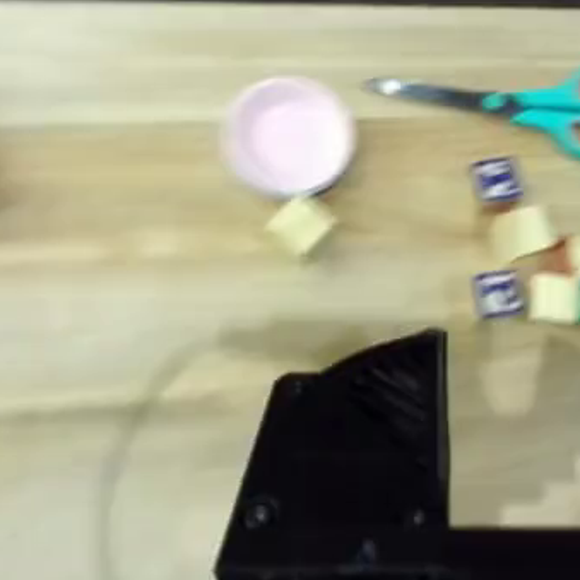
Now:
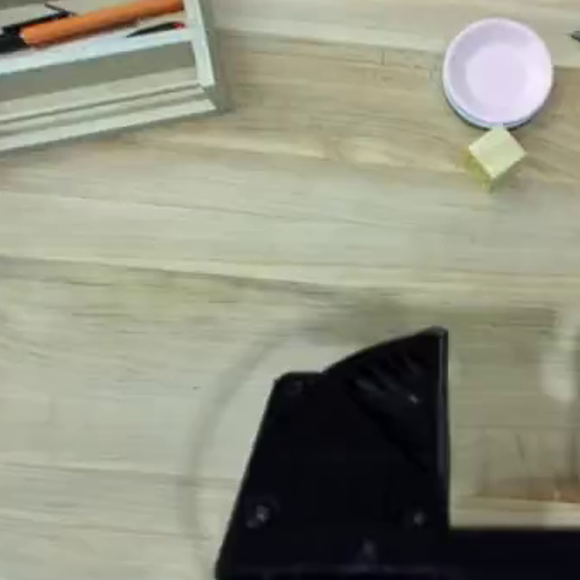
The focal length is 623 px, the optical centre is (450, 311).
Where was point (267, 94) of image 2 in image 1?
[22, 195]
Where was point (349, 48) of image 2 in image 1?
[117, 129]
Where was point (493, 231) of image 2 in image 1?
[315, 310]
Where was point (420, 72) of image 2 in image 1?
[201, 146]
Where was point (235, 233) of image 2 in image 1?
[0, 367]
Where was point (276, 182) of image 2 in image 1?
[45, 296]
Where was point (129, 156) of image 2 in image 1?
out of view
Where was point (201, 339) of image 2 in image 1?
out of view
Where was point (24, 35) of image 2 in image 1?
out of view
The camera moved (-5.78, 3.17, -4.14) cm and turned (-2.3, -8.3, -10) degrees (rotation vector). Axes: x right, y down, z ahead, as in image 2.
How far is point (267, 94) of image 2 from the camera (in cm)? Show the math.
In image 1: (22, 195)
Lens distortion: small
Corrected for the turn = (22, 195) rotated by (2.3, 8.3, 10) degrees = (166, 119)
Shift in x = 166 - 267 = -101 px
Pixels from centre = 166 - 450 = -284 px
Depth = (focal length × move right - pixels from centre × move ahead) / shift = (623 × (-5.78) - (-284) × (-4.14)) / (-101) = (-3600.94 - 1175.76) / (-101) = -4776.7 / (-101) = 47.3 cm
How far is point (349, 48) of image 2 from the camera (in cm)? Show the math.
In image 1: (117, 129)
Lens distortion: small
Corrected for the turn = (117, 129) rotated by (2.3, 8.3, 10) degrees = (257, 68)
Shift in x = 257 - 349 = -92 px
Pixels from centre = 257 - 450 = -193 px
Depth = (focal length × move right - pixels from centre × move ahead) / shift = (623 × (-5.78) - (-193) × (-4.14)) / (-92) = (-3600.94 - 799.02) / (-92) = -4399.96 / (-92) = 47.8 cm
